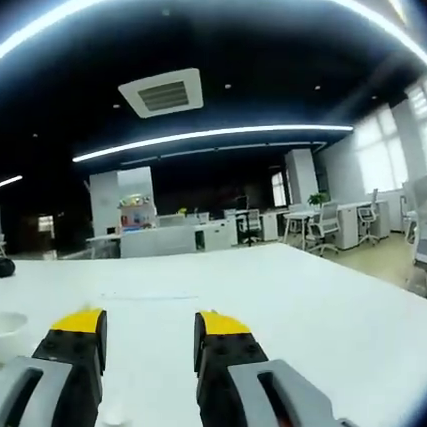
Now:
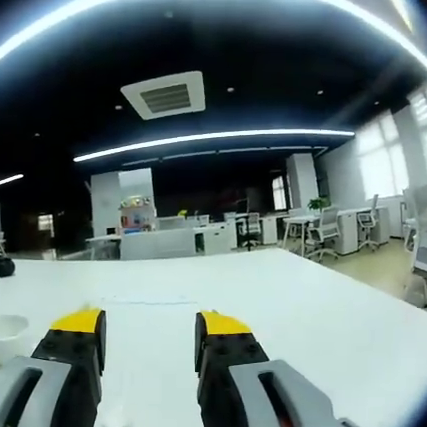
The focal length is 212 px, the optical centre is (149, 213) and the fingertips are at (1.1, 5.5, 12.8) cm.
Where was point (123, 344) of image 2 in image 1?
[123, 341]
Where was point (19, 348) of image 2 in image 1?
[18, 346]
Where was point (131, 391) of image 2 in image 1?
[130, 388]
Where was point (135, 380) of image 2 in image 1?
[135, 377]
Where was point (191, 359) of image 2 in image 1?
[190, 358]
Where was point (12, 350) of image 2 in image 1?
[11, 348]
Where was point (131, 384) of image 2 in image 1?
[130, 381]
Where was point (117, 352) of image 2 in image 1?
[117, 350]
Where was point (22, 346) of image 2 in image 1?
[21, 345]
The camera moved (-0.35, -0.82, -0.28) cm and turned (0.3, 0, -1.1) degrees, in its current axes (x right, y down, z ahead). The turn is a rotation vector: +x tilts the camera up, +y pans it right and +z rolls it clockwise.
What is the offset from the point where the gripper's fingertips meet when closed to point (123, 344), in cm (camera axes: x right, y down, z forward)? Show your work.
Same point in image 1: (123, 341)
Lens distortion: too large to triangulate
Depth by eye ~ 31.4 cm
Right of the camera ~ -4.6 cm
Down from the camera ~ 22.8 cm
From the fingertips = (right, down, depth) - fingertips = (-4.6, 22.8, 31.4) - (1.1, 5.5, 12.8) = (-5.7, 17.3, 18.6) cm
Between the fingers? no
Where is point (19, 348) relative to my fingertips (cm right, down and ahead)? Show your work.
Same point in image 1: (18, 346)
Lens distortion: too large to triangulate
Depth by eye ~ 20.6 cm
Right of the camera ~ -18.0 cm
Down from the camera ~ 18.7 cm
From the fingertips = (right, down, depth) - fingertips = (-18.0, 18.7, 20.6) - (1.1, 5.5, 12.8) = (-19.1, 13.2, 7.8) cm
Between the fingers? no
